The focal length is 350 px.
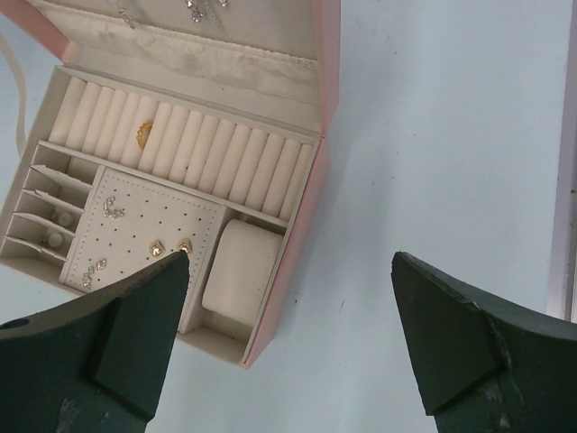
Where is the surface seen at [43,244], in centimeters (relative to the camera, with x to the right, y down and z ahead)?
(-21.6, 2.1, 30.2)

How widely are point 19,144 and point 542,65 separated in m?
0.519

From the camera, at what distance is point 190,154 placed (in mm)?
273

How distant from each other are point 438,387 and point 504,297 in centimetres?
22.7

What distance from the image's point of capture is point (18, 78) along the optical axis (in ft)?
1.265

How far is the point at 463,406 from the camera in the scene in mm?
88

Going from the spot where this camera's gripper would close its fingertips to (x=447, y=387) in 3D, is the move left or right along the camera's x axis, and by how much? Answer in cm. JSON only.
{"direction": "right", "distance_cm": 4.4}

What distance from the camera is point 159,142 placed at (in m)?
0.277

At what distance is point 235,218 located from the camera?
0.262 meters

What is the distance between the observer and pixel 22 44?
0.389 meters

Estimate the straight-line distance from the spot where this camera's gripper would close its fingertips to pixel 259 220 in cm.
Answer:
11.3

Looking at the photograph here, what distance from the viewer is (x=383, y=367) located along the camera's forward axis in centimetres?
29.7

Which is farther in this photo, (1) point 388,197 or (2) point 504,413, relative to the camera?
(1) point 388,197

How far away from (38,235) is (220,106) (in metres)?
0.196

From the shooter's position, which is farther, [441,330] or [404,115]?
[404,115]

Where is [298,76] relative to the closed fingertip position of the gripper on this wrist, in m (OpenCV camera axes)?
(0.005, -0.106, 0.070)

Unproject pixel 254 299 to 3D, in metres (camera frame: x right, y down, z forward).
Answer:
(-0.026, 0.055, 0.244)

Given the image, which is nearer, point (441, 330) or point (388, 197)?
point (441, 330)

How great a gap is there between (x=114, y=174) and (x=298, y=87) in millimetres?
158

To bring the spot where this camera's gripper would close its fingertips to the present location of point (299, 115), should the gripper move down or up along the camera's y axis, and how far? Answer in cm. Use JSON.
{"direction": "up", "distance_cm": 8.8}

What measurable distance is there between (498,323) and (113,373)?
0.300 ft

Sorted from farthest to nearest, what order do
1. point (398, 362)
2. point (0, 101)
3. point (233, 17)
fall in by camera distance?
1. point (0, 101)
2. point (398, 362)
3. point (233, 17)

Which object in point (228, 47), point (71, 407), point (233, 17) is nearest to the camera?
point (71, 407)

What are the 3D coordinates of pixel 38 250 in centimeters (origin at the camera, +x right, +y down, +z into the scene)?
(-20.1, 2.4, 27.5)

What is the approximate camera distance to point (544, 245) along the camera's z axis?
28.6cm

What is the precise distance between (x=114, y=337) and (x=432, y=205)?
275mm

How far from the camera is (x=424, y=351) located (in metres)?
0.113
